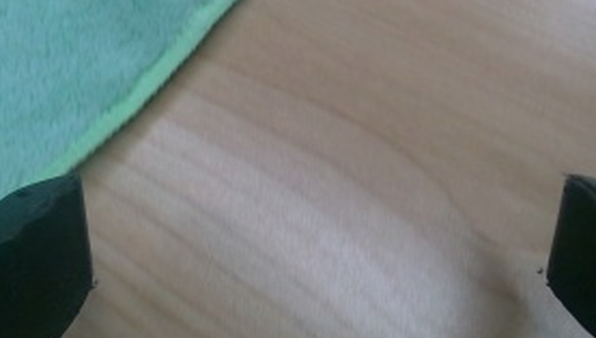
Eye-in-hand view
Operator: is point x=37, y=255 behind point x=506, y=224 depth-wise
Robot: nope
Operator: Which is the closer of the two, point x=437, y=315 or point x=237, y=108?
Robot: point x=437, y=315
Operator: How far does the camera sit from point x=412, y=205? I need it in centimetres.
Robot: 11.7 centimeters
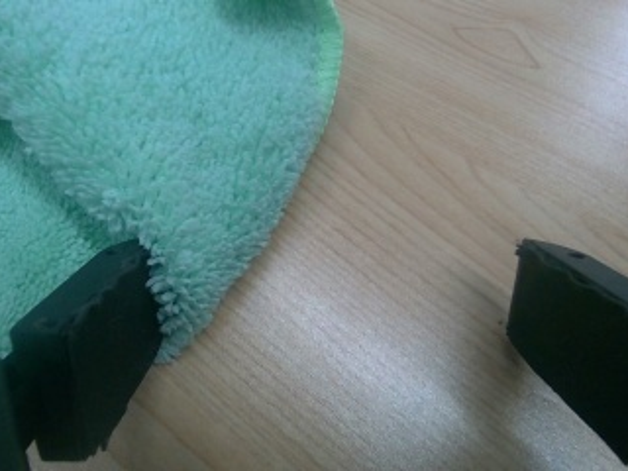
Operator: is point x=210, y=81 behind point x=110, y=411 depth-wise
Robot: yep
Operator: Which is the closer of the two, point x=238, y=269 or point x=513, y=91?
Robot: point x=238, y=269
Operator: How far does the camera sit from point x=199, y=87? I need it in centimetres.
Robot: 10.0 centimeters
